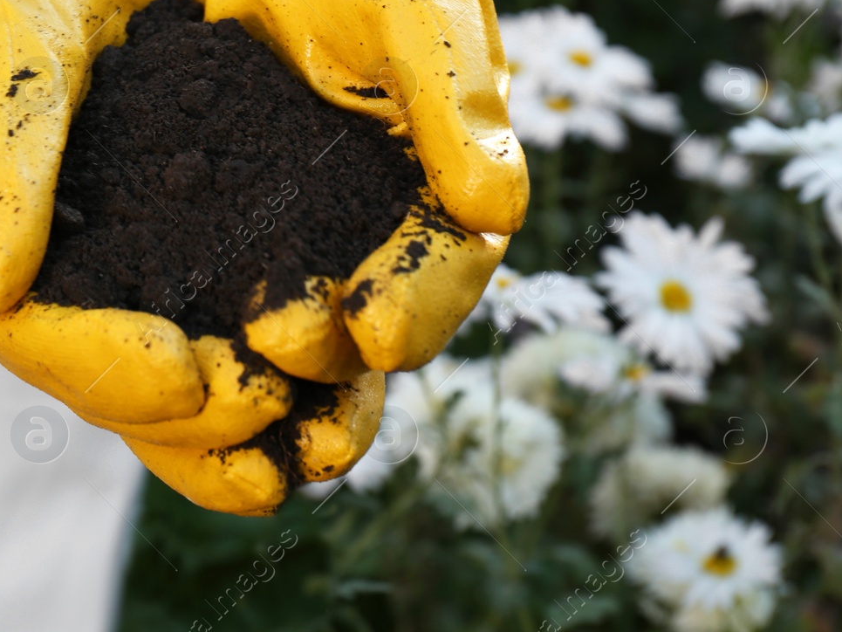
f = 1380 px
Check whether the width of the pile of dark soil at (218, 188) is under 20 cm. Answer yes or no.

Yes.

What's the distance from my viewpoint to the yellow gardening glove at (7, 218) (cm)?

41.7 cm.

